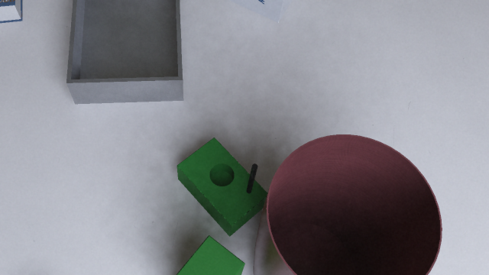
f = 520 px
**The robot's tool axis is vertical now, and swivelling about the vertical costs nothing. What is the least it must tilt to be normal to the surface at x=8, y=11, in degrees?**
90

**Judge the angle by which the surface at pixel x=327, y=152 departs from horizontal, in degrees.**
89

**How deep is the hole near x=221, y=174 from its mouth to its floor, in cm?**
1.6

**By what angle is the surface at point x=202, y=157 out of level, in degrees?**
0

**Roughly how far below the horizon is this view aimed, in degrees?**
63

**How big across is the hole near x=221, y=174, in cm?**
2.2

